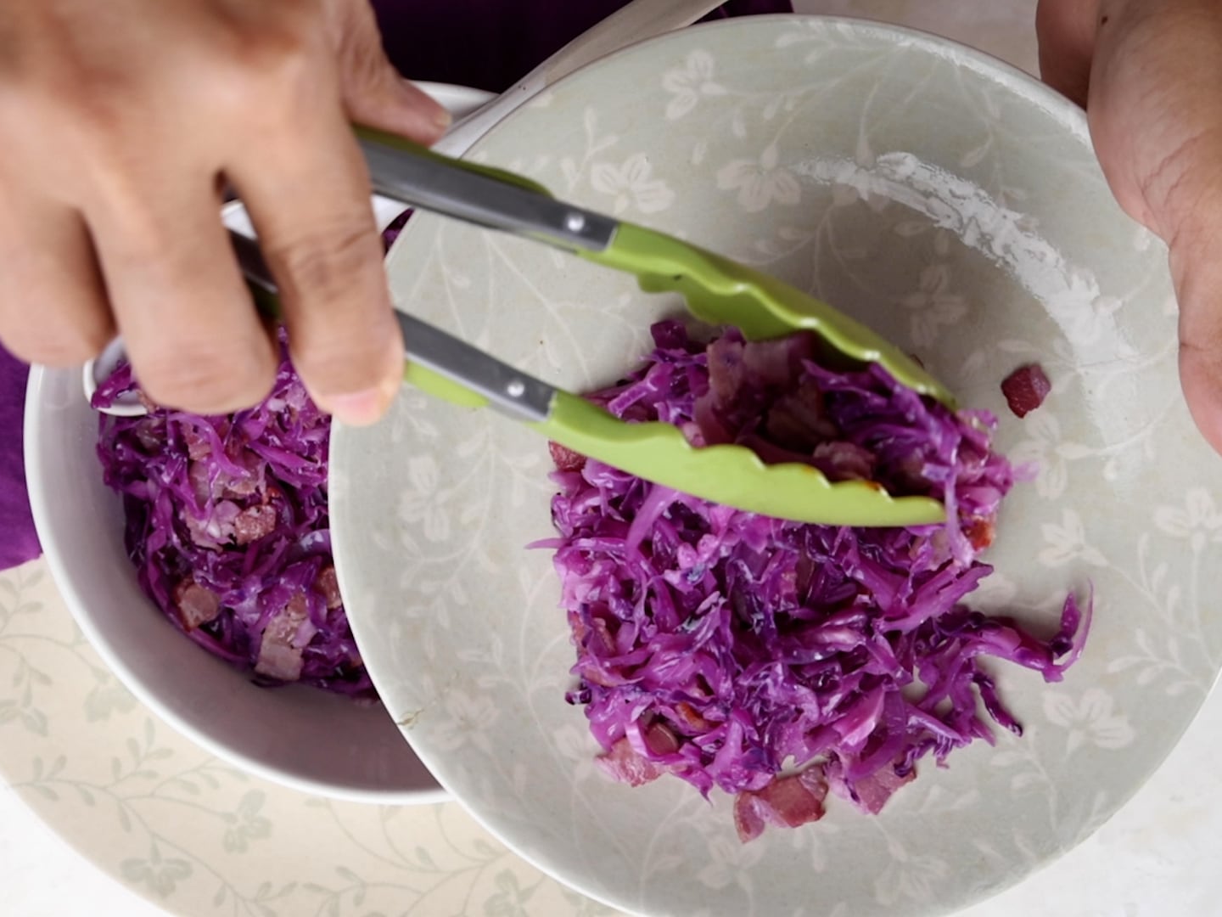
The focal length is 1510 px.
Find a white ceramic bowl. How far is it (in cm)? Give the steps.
Location: (175, 661)
Endpoints: (28, 377), (341, 798)
Size in pixels = √((341 − 28)² + (798 − 377)²) = 525 px
Physical size ≈ 13.7 cm
Depth = focal length × physical size ÷ size in pixels = 1510 × 13.7 ÷ 525 = 39.4 cm
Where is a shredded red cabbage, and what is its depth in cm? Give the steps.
Location: (789, 596)
Endpoints: (598, 396), (945, 757)
Size in pixels = √((945 − 598)² + (757 − 396)²) = 501 px
Physical size ≈ 12.6 cm
Depth = focal length × physical size ÷ size in pixels = 1510 × 12.6 ÷ 501 = 38.0 cm
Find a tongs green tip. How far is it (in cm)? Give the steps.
Location: (727, 470)
Endpoints: (529, 424), (938, 522)
Size in pixels = √((938 − 529)² + (522 − 424)²) = 421 px
Physical size ≈ 8.7 cm
Depth = focal length × physical size ÷ size in pixels = 1510 × 8.7 ÷ 421 = 31.2 cm
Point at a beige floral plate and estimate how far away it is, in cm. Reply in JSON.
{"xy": [166, 773], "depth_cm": 42.3}
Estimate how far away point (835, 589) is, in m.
0.381
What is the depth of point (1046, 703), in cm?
37.7
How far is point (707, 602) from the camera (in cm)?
38.1
